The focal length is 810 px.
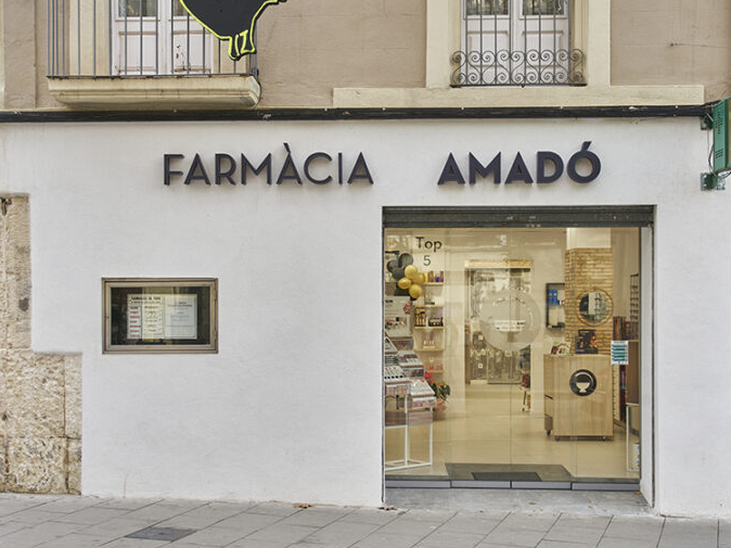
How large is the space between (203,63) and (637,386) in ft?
18.2

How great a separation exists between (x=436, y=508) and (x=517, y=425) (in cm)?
144

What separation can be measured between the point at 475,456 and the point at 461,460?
0.16 m

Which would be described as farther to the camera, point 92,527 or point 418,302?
point 418,302

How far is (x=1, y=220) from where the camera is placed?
26.9 ft

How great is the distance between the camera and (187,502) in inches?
309

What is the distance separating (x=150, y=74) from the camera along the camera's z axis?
8.34 metres

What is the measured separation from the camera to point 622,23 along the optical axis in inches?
311

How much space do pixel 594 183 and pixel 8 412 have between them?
618cm

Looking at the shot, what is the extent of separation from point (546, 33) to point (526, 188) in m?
1.67

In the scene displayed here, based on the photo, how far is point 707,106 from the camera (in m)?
7.58

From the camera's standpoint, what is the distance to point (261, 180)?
26.2 ft

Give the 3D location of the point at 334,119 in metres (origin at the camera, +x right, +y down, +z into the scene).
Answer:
(-0.30, -1.49, 7.93)

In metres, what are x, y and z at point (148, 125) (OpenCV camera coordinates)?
(-2.15, -1.47, 8.06)

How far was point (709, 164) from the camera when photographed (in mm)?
7665

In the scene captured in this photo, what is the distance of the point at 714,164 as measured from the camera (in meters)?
7.54

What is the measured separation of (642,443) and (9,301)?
6510 mm

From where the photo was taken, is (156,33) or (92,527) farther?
(156,33)

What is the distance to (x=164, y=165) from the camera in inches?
316

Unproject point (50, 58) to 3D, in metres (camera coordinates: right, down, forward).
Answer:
(-3.13, -2.15, 8.12)

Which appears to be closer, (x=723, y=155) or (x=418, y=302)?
(x=723, y=155)
